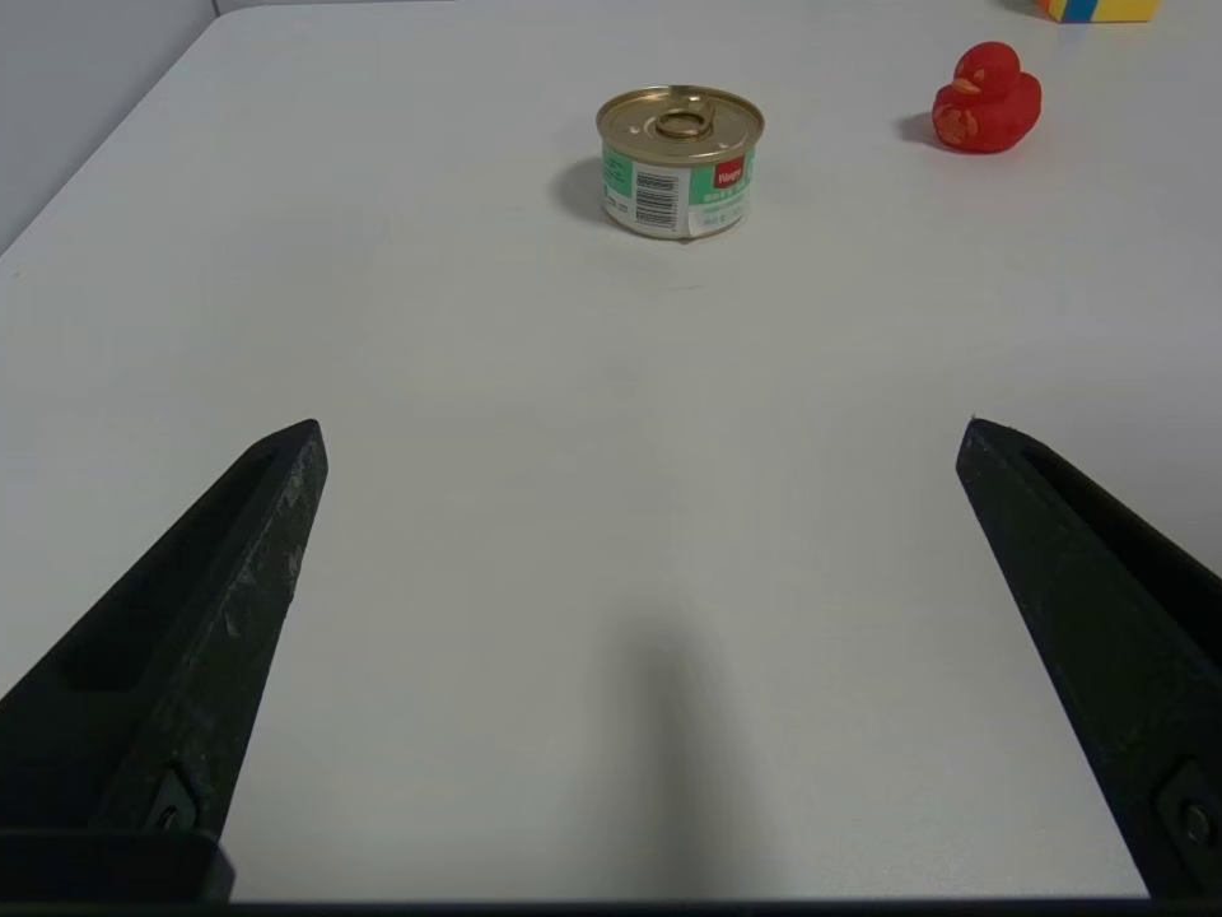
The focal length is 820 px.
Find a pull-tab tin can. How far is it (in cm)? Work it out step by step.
Position in the image: (679, 161)
Edge pixels: (602, 163), (752, 163)
Span in pixels = 752 - 602 = 150 px
True span ~ 6.0 cm
Depth = focal length * true span / span in pixels = 820 * 6.0 / 150 = 32.8 cm
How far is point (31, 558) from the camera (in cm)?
23.9
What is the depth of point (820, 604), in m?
0.217
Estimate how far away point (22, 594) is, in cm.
23.1
